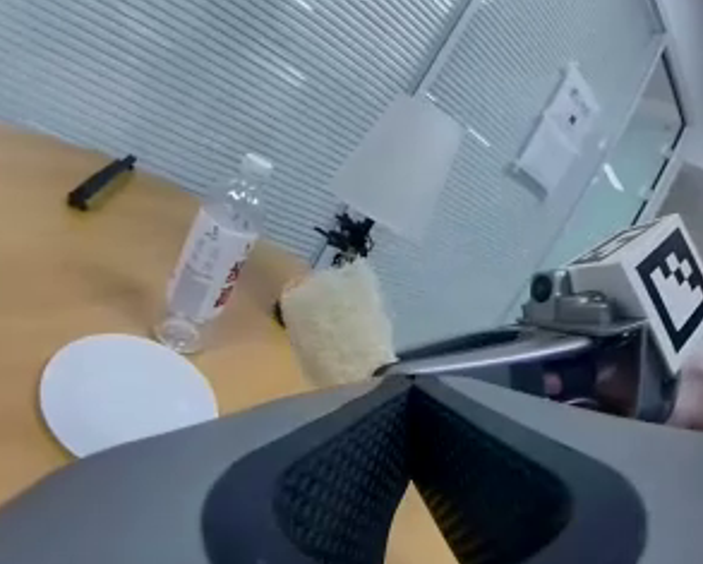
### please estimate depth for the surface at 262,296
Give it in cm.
Close to 60.1 centimeters.

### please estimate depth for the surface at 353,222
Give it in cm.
Close to 53.5 centimeters.

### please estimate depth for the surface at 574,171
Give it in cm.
Close to 136.7 centimeters.

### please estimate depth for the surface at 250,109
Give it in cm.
Close to 76.8 centimeters.

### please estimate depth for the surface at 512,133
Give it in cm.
Close to 110.5 centimeters.

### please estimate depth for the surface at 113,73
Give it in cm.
Close to 61.8 centimeters.

